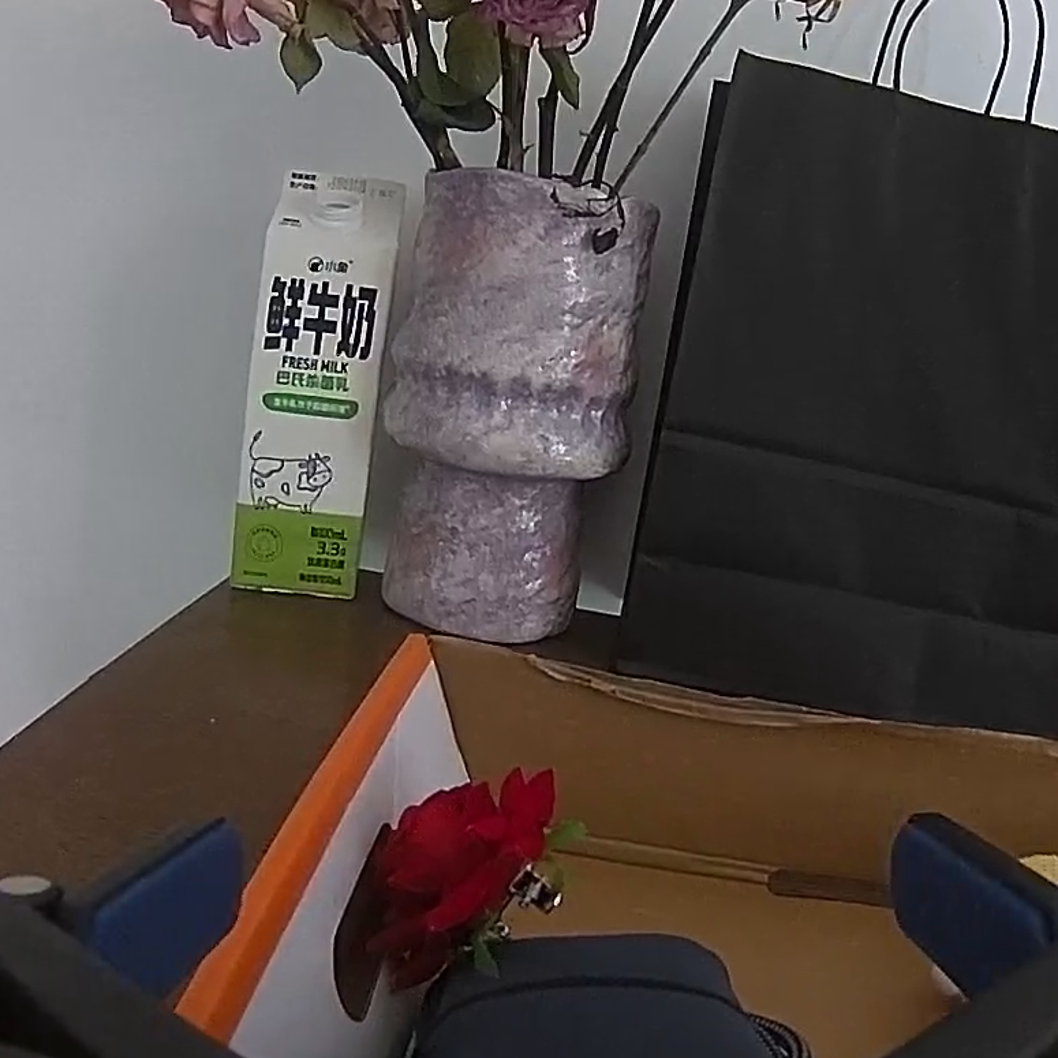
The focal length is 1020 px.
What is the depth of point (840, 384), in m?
0.498
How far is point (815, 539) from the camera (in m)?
0.514
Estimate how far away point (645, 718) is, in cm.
33.8
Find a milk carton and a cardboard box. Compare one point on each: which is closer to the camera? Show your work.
Milk carton: pixel (331, 240), depth ≈ 51.5 cm
Cardboard box: pixel (740, 826), depth ≈ 34.7 cm
Compare the depths: 34.7 < 51.5
Closer to the camera: cardboard box
